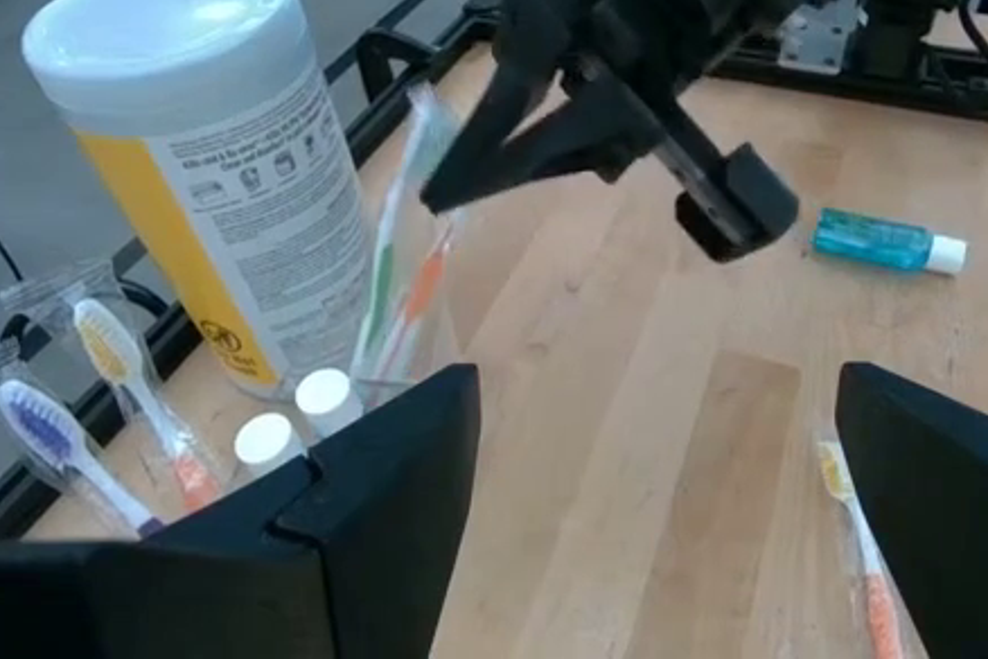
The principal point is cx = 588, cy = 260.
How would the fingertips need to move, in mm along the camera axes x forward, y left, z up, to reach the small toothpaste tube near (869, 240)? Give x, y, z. [347, -166, 31]
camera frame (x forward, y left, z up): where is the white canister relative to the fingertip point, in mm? [163, 168, 98]
